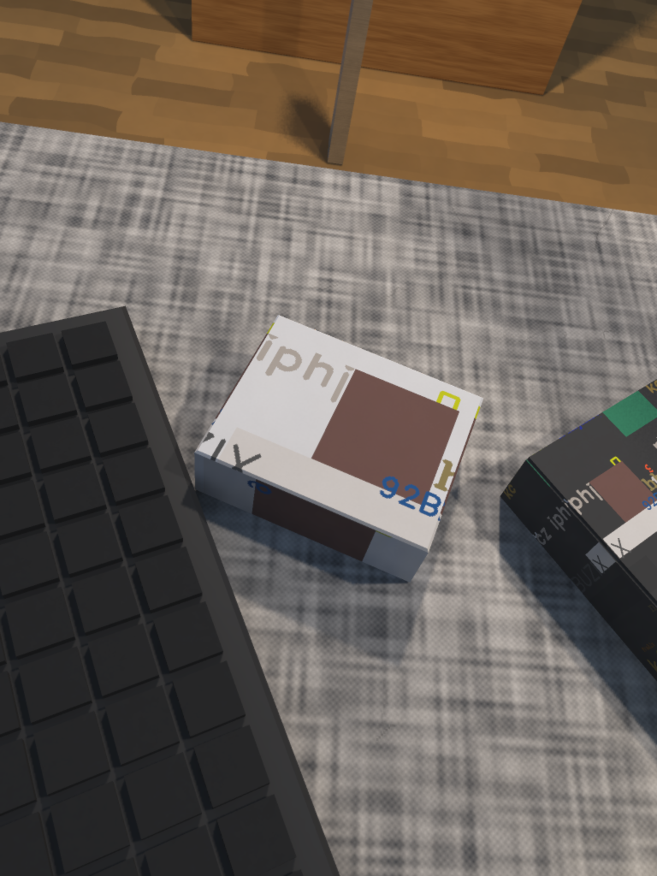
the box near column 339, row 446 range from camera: 25.2 centimeters
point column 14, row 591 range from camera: 22.1 centimeters
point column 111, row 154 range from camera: 35.1 centimeters
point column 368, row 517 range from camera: 23.9 centimeters
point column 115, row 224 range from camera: 32.8 centimeters
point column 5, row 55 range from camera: 152.3 centimeters
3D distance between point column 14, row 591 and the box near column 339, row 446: 10.8 centimeters
